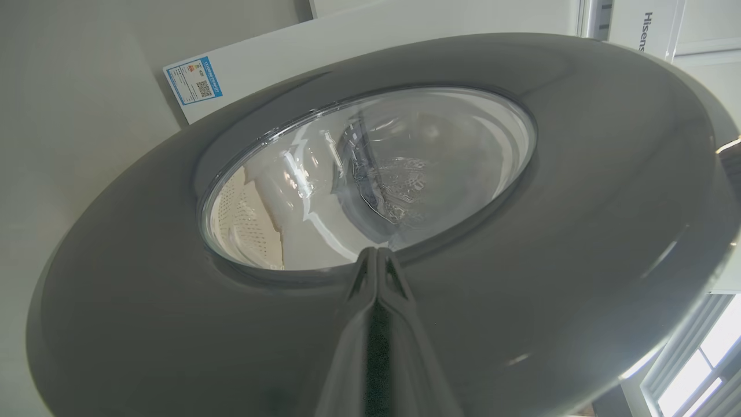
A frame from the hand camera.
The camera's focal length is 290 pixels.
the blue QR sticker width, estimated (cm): 7
